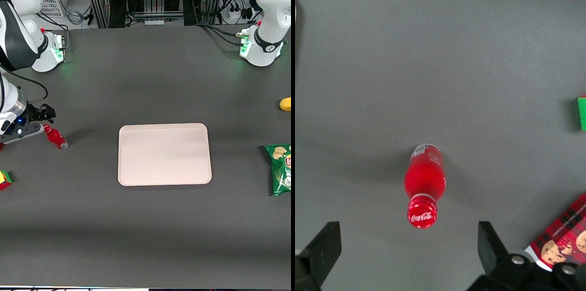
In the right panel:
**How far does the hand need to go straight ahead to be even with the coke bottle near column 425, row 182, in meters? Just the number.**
0.112

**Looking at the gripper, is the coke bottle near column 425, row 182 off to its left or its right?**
right

